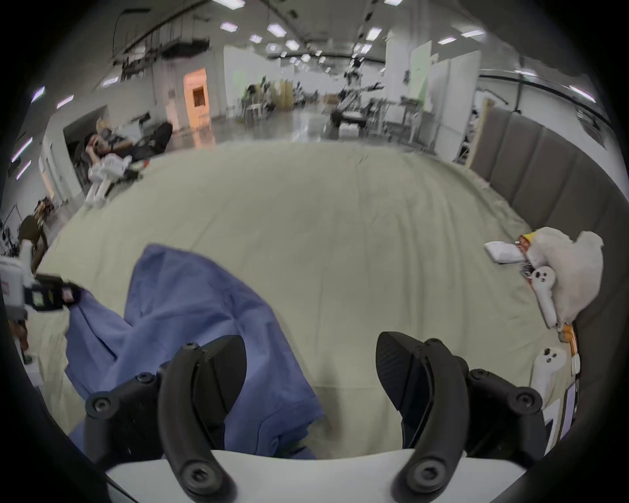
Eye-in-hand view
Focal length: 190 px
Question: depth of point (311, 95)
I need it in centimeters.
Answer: 493.6cm.

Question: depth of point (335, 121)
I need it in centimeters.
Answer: 298.2cm.

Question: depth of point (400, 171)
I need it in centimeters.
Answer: 46.2cm.

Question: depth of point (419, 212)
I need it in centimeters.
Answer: 32.3cm.

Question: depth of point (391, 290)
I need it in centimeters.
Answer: 20.8cm.

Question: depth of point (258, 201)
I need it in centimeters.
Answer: 33.4cm.

